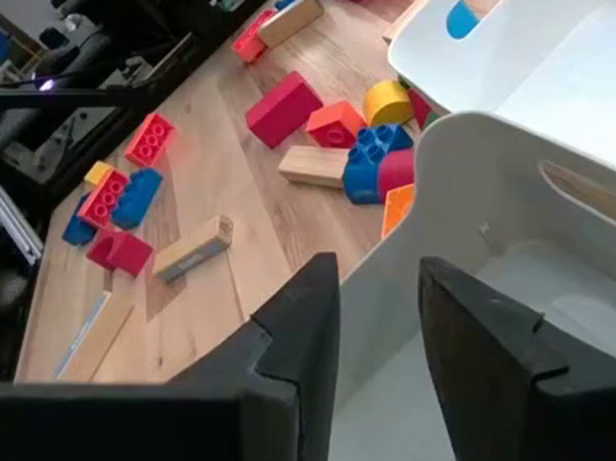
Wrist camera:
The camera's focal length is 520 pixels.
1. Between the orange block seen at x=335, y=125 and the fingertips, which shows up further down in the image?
The fingertips
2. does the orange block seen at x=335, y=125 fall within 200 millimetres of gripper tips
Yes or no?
No
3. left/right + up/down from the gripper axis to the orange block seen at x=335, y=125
7 millimetres left, 32 millimetres down
